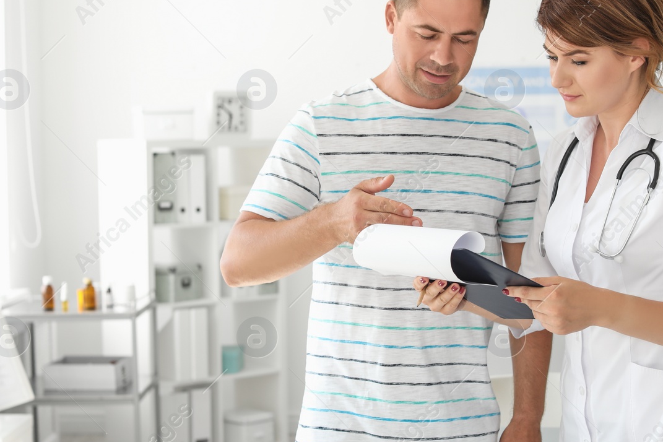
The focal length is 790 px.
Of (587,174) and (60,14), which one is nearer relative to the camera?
(587,174)

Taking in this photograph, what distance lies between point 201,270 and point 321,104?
117 inches

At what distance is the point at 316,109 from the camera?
1475mm

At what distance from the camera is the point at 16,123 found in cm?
448

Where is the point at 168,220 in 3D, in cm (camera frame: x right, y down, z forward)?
(-84, 0, 417)

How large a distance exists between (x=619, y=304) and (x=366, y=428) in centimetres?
49

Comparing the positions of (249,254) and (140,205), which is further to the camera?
(140,205)

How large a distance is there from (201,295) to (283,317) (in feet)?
1.53

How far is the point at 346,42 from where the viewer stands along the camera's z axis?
4639 millimetres

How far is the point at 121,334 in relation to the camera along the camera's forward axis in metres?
4.38

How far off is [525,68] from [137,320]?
2607 mm

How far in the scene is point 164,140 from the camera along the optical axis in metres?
4.11

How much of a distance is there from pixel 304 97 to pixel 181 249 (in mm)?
1141

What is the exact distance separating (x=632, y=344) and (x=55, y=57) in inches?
165

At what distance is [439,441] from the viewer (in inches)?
55.0

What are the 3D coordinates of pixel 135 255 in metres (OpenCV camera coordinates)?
(-1.01, 0.18, 4.18)

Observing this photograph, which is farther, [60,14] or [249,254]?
[60,14]

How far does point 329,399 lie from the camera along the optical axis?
1428mm

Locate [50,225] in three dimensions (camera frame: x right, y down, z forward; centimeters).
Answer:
(-165, 3, 479)

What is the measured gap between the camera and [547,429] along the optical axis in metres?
2.29

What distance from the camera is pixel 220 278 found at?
4279mm
